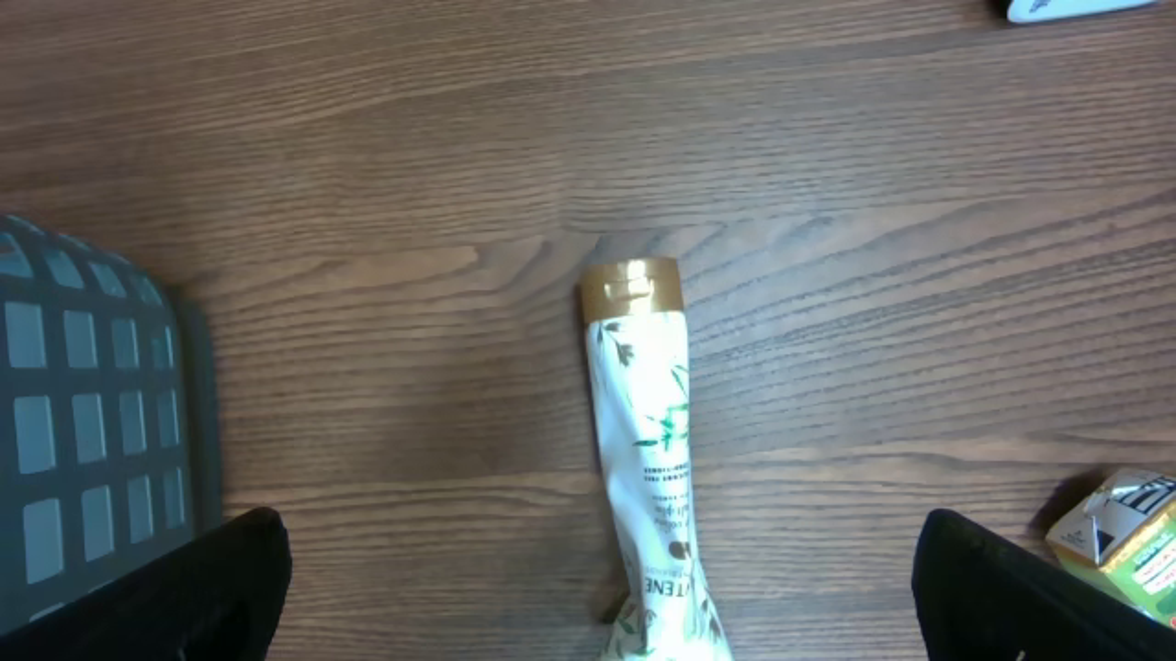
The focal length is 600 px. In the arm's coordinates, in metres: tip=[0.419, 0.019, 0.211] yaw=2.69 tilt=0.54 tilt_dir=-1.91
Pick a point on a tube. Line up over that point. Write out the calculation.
Tube: pixel (642, 458)
Spot straight below the gripper: (613, 439)
Offset right in the image ≈ 0.013 m
Offset up in the image ≈ -0.007 m
Image right, in the arm's axes = (cos(yaw), sin(yaw)) = (cos(2.69), sin(2.69)) = (-0.900, 0.436)
Image up, in the arm's axes = (-sin(yaw), cos(yaw)) = (-0.436, -0.900)
Move = offset right × image right + offset up × image up = 0.013 × (-0.900, 0.436) + (-0.007) × (-0.436, -0.900) = (-0.009, 0.012) m
Target = tip + move = (0.419, 0.019) + (-0.009, 0.012) = (0.410, 0.031) m
Length of the move = √((-0.009)² + 0.012²) = 0.015 m
Already lined up (within 0.02 m)? 0.015 < 0.02, so yes
